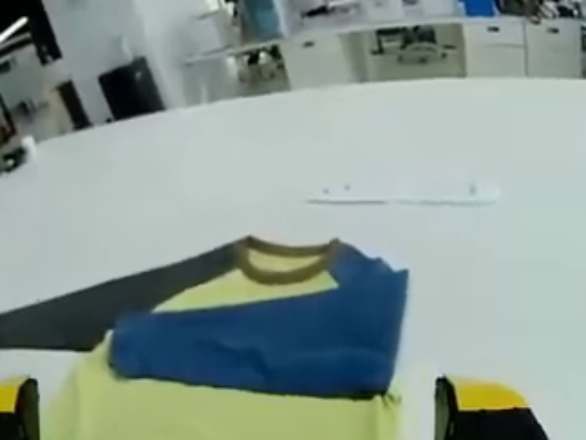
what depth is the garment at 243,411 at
315 mm
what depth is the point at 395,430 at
271 mm
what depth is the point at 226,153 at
834 mm
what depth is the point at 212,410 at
320 mm
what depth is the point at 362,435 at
275 mm
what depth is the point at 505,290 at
364 mm
